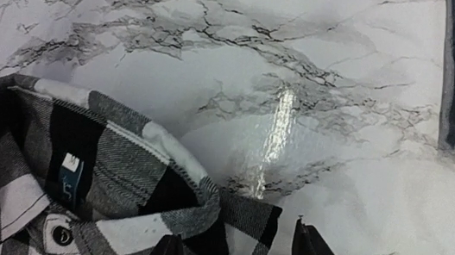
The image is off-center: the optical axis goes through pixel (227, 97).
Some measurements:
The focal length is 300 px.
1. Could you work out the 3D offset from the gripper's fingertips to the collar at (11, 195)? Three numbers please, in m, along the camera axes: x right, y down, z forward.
(-0.131, 0.007, 0.046)
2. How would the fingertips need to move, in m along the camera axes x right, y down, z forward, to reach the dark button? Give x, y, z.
(-0.093, 0.026, 0.043)
